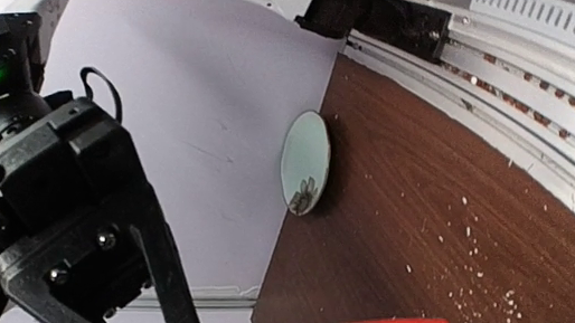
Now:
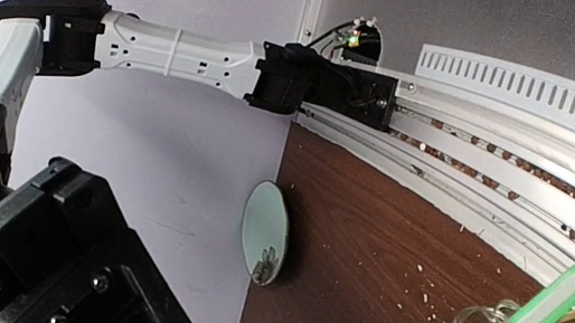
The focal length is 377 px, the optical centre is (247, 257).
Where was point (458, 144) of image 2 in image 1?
[510, 80]
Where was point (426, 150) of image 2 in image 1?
[478, 84]
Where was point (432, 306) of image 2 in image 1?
[474, 240]
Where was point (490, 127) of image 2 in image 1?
[544, 65]
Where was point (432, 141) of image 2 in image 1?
[484, 75]
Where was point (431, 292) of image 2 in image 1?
[474, 225]
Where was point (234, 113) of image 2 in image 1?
[280, 41]
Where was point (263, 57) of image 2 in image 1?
out of view
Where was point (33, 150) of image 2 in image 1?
[71, 71]
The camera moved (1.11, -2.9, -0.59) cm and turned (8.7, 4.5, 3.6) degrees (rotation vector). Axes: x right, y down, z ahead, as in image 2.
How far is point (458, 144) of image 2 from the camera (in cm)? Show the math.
In image 1: (510, 80)
Lens distortion: too large to triangulate
Depth ~ 32.2 cm
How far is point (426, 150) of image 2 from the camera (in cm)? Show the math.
In image 1: (478, 84)
Lens distortion: too large to triangulate
Depth ~ 36.8 cm
